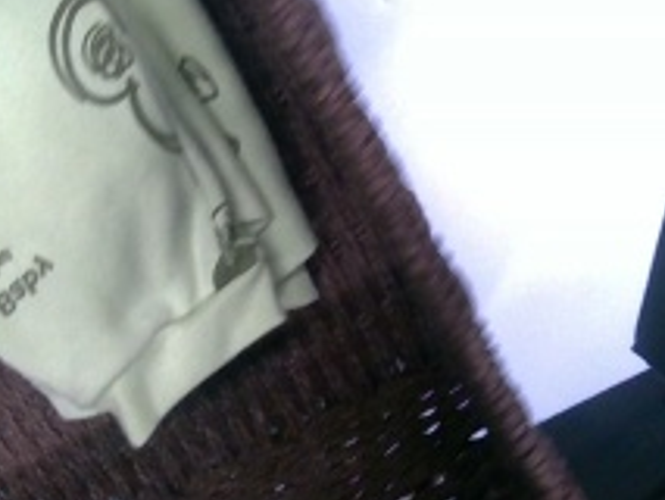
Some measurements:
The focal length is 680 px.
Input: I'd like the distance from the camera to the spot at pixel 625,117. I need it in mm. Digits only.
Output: 237
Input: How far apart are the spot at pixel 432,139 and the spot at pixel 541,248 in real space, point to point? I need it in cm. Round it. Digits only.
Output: 6
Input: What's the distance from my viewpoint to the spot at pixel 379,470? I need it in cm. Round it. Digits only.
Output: 21
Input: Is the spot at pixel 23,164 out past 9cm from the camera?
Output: yes
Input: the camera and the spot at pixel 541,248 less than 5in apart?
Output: no
